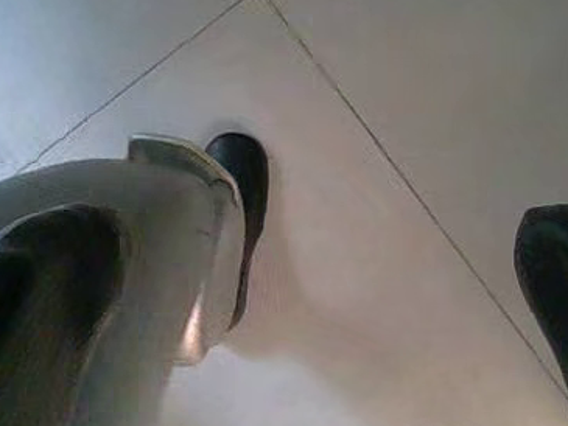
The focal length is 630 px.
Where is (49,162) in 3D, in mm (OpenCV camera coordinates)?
(-226, -49, 608)

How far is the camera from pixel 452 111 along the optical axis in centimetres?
59.9

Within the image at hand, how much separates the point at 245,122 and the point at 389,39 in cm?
15.8

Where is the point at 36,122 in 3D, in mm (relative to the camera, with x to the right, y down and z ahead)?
(-239, -88, 607)

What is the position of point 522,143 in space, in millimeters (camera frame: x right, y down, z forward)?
(228, -67, 600)

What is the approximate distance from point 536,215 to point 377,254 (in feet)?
1.716

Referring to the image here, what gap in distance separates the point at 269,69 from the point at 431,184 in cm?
19.1

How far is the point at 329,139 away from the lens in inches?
23.80

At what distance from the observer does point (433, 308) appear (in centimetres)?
62.2

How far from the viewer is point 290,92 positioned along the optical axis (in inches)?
23.65

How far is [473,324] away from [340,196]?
182mm

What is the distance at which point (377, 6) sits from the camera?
588mm

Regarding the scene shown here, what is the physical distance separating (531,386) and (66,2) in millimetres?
588

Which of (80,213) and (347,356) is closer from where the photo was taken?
(80,213)

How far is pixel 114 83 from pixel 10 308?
56.6 cm

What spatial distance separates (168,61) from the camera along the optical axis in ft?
1.965

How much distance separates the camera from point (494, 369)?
628 mm

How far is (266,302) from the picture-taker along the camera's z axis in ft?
2.046

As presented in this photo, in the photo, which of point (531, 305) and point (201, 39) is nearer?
point (531, 305)

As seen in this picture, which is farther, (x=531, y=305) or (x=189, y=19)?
(x=189, y=19)

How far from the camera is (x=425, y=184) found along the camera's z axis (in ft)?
1.995
